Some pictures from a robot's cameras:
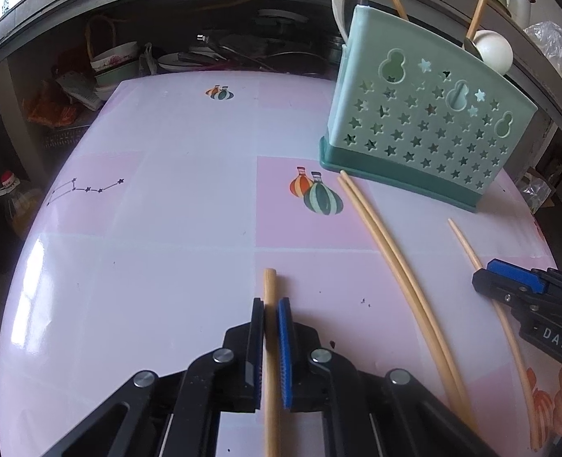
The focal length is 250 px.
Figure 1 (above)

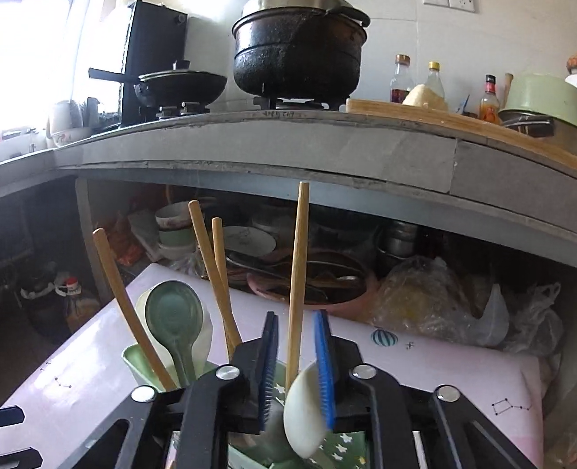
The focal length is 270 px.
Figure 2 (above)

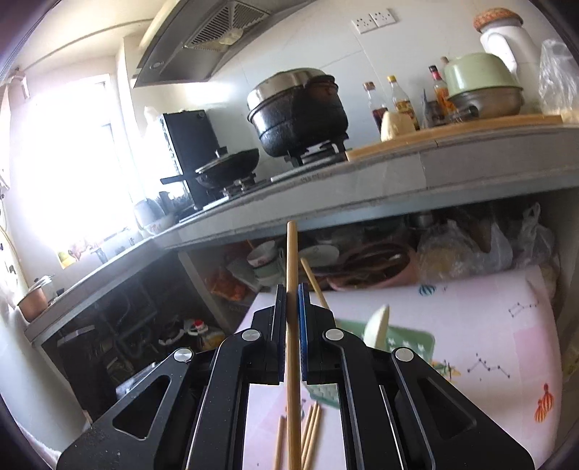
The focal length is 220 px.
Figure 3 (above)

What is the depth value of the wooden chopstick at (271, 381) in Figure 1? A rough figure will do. ~10 centimetres.
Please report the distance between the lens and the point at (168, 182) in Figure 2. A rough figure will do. ~49 centimetres.
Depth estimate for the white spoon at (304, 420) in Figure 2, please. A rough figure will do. ~9 centimetres.
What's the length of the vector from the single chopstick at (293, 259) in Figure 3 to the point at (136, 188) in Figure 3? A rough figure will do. ~184 centimetres.
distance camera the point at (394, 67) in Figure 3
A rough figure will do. ~60 centimetres.
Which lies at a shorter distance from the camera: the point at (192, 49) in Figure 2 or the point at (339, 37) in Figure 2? The point at (339, 37) in Figure 2.
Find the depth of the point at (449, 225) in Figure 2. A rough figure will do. ~28 centimetres.
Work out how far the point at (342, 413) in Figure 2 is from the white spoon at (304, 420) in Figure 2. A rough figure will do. ~4 centimetres.
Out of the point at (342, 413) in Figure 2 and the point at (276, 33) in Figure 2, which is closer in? The point at (342, 413) in Figure 2.
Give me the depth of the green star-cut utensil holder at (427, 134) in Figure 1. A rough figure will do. ~18 centimetres.
